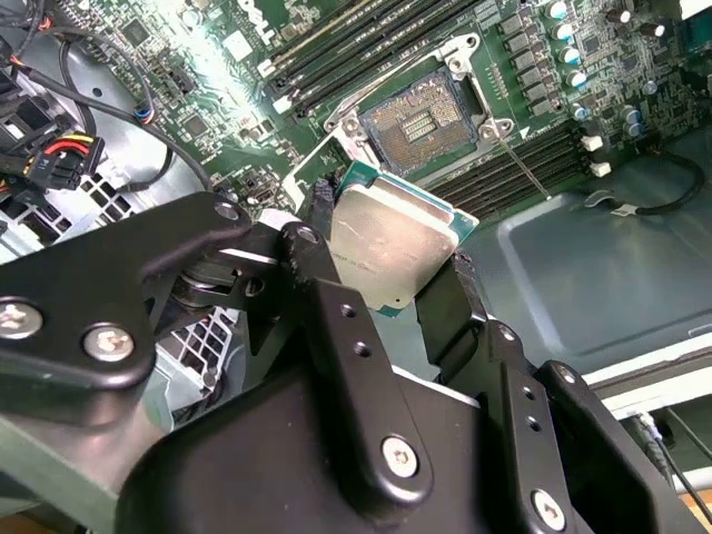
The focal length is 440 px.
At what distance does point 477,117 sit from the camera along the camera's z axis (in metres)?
0.270

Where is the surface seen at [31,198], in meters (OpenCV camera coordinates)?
(-0.162, -0.033, 0.218)

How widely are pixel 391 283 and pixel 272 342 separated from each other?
6.4cm

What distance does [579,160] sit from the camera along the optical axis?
11.12 inches

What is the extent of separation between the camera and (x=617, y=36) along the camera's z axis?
0.244m

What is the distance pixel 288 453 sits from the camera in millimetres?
63

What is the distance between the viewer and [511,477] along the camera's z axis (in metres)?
0.071

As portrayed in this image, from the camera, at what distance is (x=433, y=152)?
0.931ft

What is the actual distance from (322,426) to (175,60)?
10.12 inches

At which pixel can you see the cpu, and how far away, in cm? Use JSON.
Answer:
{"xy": [392, 236], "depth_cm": 14.3}

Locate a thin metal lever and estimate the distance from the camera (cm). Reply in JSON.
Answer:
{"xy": [525, 167], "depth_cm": 28.9}

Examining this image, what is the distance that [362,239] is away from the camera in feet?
0.473

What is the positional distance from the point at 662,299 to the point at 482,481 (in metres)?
0.185

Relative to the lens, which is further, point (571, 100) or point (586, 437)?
point (571, 100)

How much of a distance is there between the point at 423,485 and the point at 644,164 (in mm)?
295

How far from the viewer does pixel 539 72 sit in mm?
252

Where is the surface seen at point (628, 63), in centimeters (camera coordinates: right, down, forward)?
(15.8, -11.6, 25.2)

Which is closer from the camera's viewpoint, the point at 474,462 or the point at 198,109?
the point at 474,462

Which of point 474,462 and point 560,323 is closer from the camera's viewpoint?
point 474,462
